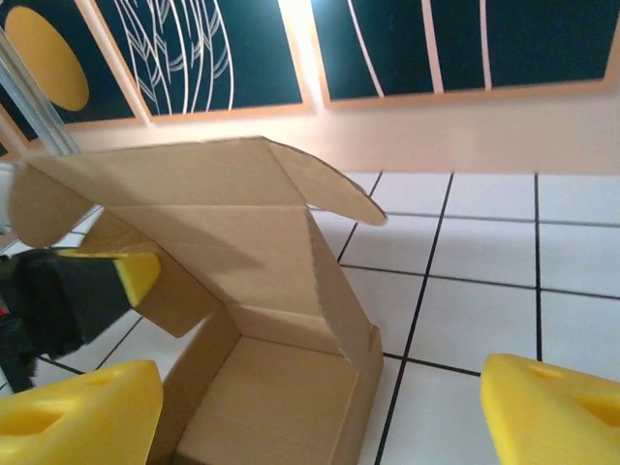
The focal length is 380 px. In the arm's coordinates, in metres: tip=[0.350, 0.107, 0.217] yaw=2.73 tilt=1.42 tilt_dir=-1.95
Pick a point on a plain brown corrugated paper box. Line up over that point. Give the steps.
Plain brown corrugated paper box: pixel (272, 387)
Spot straight below the gripper: below the picture
Gap right in the picture: about -0.082 m
Gap up in the picture: about 0.138 m
Picture right, in the arm's axes = (cos(yaw), sin(yaw)) = (cos(2.73), sin(2.73)) = (-0.916, 0.400)
Picture up, in the arm's axes = (-sin(yaw), cos(yaw)) = (-0.400, -0.916)
Move = gap right * picture right + gap up * picture up = -0.082 * (-0.916, 0.400) + 0.138 * (-0.400, -0.916) = (0.020, -0.159) m
New position = tip + move = (0.350, 0.107) + (0.020, -0.159) = (0.370, -0.052) m
Distance to move = sqrt(0.020^2 + (-0.159)^2) = 0.160 m
Lined up to begin with (within 0.02 m)? 0.160 >= 0.02, so no
